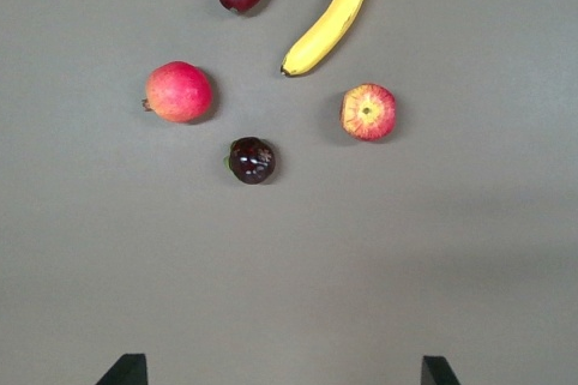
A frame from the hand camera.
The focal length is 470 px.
**Question:** Which way should the gripper move sideways to bump into the apple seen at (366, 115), right or left, from the camera's view?
**Answer:** right

**Question:** If the picture were reflected across its vertical centre line, is the small dark fruit seen at (252, 157) then to the right or left of the apple?
**Answer:** right

